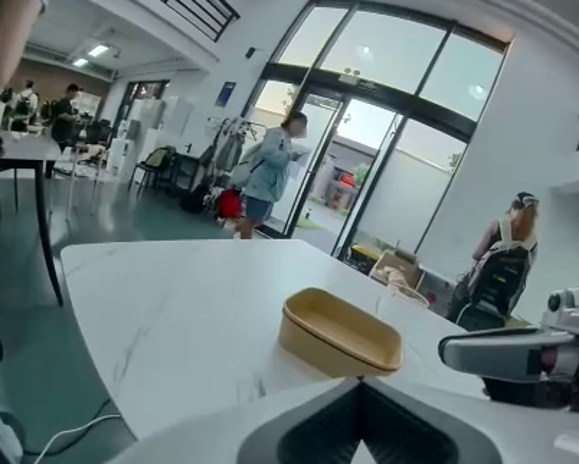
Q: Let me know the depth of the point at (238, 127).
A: The camera sees the point at (238, 127) at a depth of 342.2 centimeters.
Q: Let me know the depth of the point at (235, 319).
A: The camera sees the point at (235, 319) at a depth of 28.5 centimeters.
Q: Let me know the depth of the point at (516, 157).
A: The camera sees the point at (516, 157) at a depth of 177.4 centimeters.
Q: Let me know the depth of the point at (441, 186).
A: The camera sees the point at (441, 186) at a depth of 238.4 centimeters.
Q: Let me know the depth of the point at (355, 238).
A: The camera sees the point at (355, 238) at a depth of 290.5 centimeters.
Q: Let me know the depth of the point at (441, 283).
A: The camera sees the point at (441, 283) at a depth of 193.4 centimeters.
